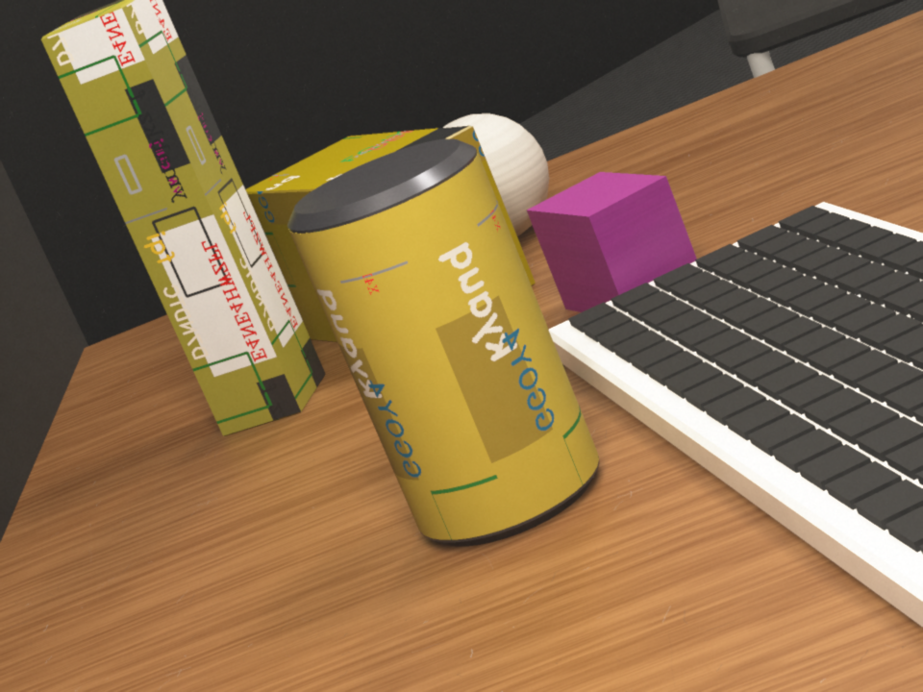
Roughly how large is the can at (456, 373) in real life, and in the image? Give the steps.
Physical size ≈ 13.3 cm
Opposite edges: (371, 160), (520, 532)
Size in pixels = √((520 - 371)² + (532 - 160)²) = 401 px
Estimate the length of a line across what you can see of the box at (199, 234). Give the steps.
Physical size ≈ 19.2 cm
Opposite edges: (96, 8), (282, 417)
Size in pixels = √((282 - 96)² + (417 - 8)²) = 449 px
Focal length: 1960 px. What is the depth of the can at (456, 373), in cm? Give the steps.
Distance from the camera = focal length · physical size / size in pixels = 1960 · 13.3 / 401 = 65.0 cm
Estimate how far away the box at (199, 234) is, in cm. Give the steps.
Distance from the camera = focal length · physical size / size in pixels = 1960 · 19.2 / 449 = 83.8 cm
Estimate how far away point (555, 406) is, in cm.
63.7
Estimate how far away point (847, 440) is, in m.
0.571
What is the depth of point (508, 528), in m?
0.634
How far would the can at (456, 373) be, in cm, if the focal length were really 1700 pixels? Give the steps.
Distance from the camera = focal length · physical size / size in pixels = 1700 · 13.3 / 401 = 56.4 cm
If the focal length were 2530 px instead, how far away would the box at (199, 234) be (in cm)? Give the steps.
Distance from the camera = focal length · physical size / size in pixels = 2530 · 19.2 / 449 = 108.2 cm
